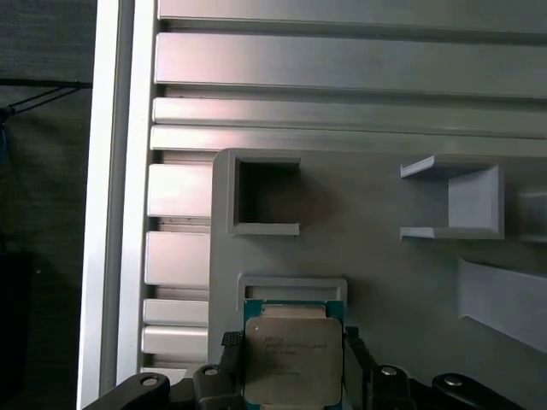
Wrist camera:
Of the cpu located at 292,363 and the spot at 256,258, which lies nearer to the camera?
the cpu located at 292,363
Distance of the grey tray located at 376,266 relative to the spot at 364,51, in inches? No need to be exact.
5 in
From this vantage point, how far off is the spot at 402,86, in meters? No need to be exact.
0.20 m
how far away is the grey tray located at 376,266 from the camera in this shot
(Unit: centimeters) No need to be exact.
19 cm
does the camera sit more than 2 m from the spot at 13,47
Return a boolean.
false
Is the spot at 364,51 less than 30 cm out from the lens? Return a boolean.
true
